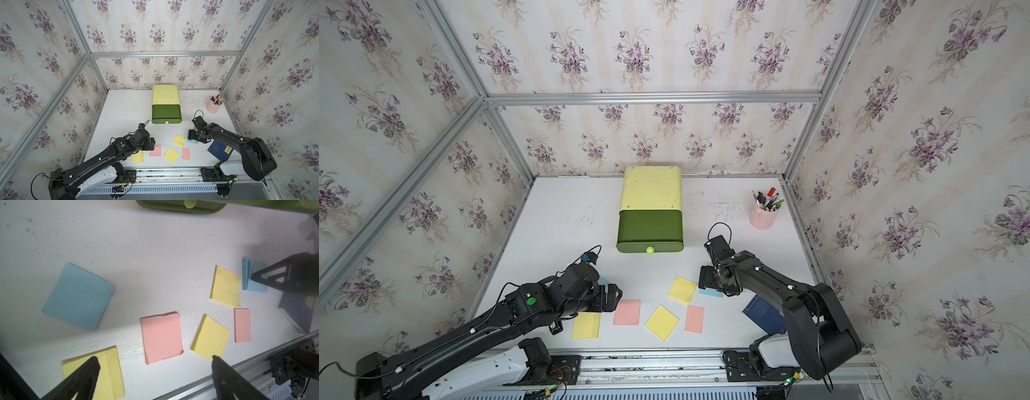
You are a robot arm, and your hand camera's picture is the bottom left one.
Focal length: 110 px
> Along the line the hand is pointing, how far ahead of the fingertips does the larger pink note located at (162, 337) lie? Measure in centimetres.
9.4 cm
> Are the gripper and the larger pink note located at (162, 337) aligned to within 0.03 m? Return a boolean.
False
